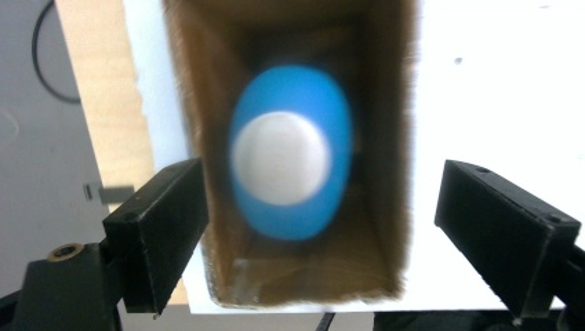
Between point (x=88, y=42) and point (x=538, y=301), the nearer to the camera turns out to be point (x=538, y=301).
In this image, the depth of point (x=196, y=203) is roughly 9.6 cm.
The distance between the camera and point (x=69, y=106) comes out to 104.8 cm.
Between point (x=518, y=123) and point (x=204, y=43), the one that lies farther from the camera is point (x=518, y=123).
Point (x=567, y=173) is at a depth of 27.6 cm.
Going straight from point (x=567, y=173) to point (x=196, y=203) covers 33.8 cm.
